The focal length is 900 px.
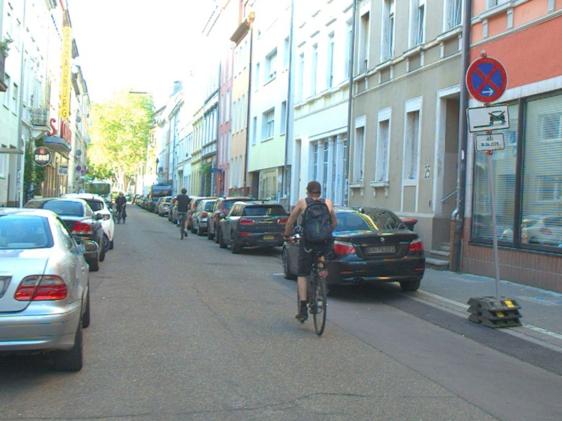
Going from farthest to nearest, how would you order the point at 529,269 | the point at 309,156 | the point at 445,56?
the point at 309,156
the point at 445,56
the point at 529,269

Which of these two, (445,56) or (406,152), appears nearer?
(445,56)

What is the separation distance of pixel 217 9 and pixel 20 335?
6063cm

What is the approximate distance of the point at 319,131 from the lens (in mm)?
33797

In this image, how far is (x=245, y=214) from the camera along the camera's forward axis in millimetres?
26054

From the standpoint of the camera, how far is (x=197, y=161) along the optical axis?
7960 centimetres

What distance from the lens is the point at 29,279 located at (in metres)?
7.05

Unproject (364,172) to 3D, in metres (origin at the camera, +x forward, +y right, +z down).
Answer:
(27.58, 2.56, -1.12)

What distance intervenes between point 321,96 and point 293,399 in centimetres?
2694

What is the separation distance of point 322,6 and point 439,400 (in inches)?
1106

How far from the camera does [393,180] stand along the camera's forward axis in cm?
2475

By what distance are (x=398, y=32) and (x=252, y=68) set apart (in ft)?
84.1

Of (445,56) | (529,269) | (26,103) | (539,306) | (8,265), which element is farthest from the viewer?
(26,103)

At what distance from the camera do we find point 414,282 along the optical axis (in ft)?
52.1

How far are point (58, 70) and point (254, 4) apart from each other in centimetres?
2210

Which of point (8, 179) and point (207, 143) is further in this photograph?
point (207, 143)

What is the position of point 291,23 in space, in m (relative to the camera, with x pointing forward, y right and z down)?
(38.61, 0.46, -7.69)

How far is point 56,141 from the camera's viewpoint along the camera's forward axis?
180 ft

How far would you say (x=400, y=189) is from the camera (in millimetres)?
24045

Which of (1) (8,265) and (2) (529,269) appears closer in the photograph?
(1) (8,265)

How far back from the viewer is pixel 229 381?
25.2 feet

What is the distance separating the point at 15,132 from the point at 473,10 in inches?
1039

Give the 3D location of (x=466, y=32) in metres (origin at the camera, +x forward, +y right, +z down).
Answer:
(19.59, 4.05, -3.70)
